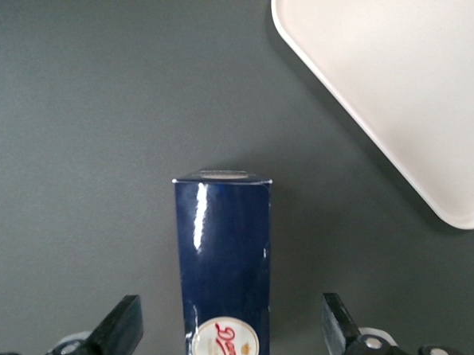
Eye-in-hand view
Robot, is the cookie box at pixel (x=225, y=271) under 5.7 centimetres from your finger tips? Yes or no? Yes.
